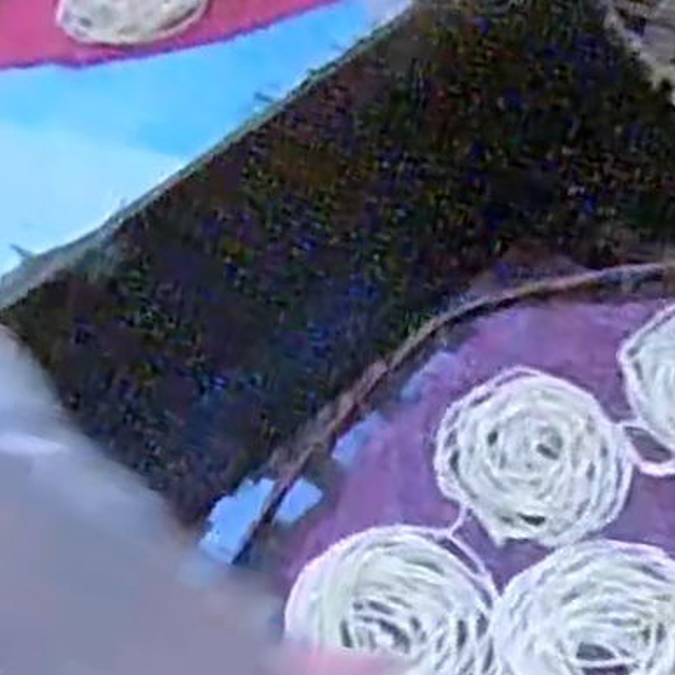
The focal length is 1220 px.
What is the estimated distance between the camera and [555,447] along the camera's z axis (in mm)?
452

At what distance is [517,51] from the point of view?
567mm

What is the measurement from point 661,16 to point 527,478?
307mm

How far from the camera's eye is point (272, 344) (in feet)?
1.605

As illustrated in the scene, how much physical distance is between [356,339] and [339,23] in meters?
0.172

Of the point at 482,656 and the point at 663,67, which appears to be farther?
the point at 663,67

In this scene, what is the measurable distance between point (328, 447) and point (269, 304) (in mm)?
67

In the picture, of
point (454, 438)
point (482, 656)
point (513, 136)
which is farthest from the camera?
point (513, 136)

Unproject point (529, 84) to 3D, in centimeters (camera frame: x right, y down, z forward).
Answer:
(8.8, -11.6, 55.8)

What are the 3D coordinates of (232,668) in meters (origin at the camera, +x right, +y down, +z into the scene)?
(-0.014, 0.044, 0.162)

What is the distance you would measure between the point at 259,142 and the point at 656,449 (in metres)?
0.215

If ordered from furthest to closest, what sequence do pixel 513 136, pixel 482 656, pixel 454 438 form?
1. pixel 513 136
2. pixel 454 438
3. pixel 482 656

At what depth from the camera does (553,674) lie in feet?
1.320

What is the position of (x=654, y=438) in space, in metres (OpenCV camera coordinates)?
(0.120, 0.038, 0.454)

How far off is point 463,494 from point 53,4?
31.8 cm

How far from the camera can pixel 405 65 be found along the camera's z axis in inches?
21.95

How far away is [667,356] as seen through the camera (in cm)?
47.2

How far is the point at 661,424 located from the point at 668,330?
0.140 ft

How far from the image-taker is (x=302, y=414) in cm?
47.8

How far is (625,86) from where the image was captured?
1.815 ft

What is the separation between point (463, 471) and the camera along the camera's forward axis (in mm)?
450

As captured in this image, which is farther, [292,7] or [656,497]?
[292,7]

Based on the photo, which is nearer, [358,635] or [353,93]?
[358,635]
